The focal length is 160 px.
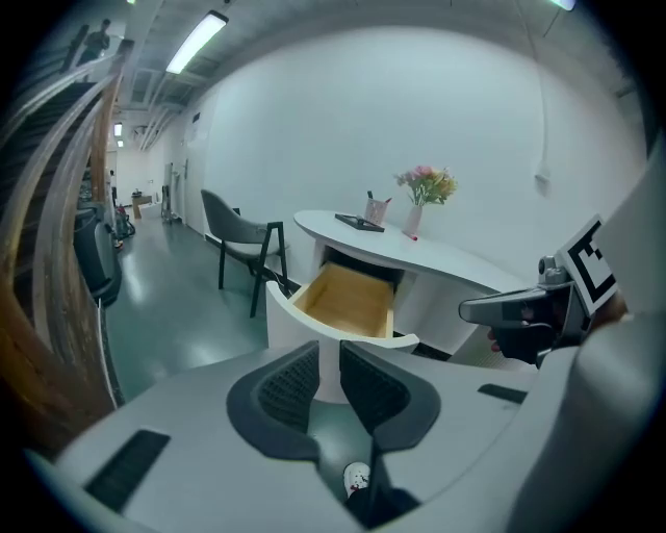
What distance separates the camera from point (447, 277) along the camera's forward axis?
0.307 metres

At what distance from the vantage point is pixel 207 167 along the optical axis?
1.587 metres

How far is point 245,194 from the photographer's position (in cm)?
135.6

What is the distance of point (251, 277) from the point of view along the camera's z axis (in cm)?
147.1

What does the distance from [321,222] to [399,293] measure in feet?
1.066

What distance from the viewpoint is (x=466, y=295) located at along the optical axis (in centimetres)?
75.5

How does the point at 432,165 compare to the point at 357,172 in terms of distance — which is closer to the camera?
the point at 432,165

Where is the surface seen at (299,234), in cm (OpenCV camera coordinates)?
(-25.5, -22.2, 119.0)

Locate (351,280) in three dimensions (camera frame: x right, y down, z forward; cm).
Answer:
(6.4, 5.8, 52.1)

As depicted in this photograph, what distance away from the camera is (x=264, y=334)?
941mm

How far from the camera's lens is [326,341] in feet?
0.635

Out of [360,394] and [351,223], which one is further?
[351,223]

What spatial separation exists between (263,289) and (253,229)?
724 mm

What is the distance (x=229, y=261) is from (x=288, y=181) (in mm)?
1180

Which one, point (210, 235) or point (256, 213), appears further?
point (210, 235)

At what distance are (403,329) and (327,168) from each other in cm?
121.7

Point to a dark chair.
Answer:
[245, 245]

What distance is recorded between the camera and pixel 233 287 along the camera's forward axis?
1.270m
